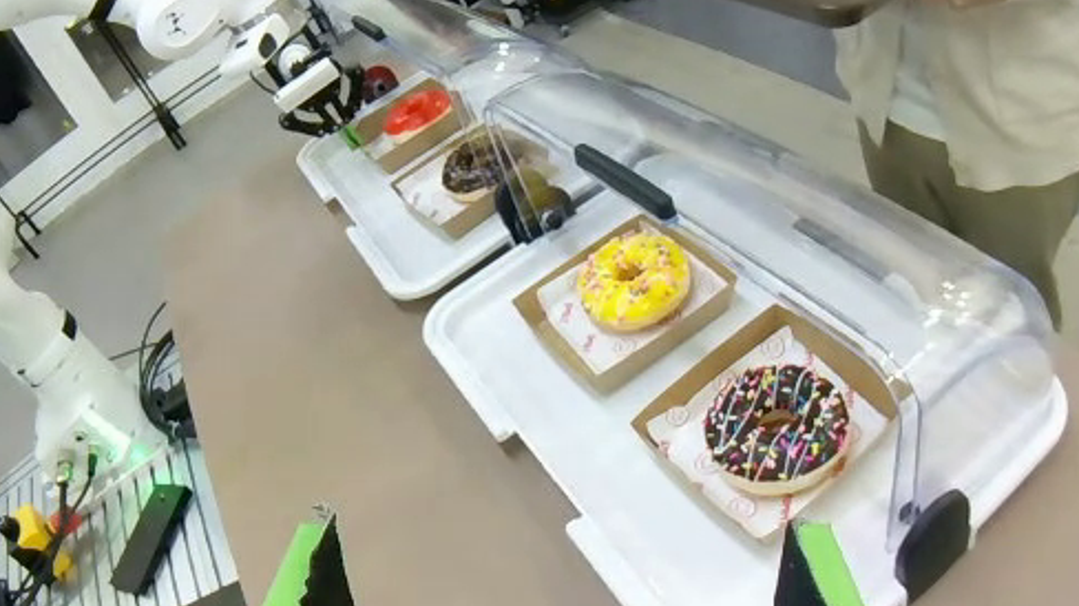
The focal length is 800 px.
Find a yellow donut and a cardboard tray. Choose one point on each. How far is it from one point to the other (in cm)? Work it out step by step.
Yellow donut: at (635, 281), depth ≈ 63.3 cm
Cardboard tray: at (527, 301), depth ≈ 67.1 cm
Difference in the image plane ≈ 8.7 cm
Depth difference = 67.1 - 63.3 = 3.8 cm
Total distance = sqrt(difference in the image plane^2 + depth difference^2) = sqrt(8.7^2 + 3.8^2) = 9.5 cm
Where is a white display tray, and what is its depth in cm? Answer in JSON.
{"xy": [684, 569], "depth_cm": 47.8}
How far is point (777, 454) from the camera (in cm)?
47.5
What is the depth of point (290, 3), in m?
0.87
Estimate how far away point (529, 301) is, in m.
0.67
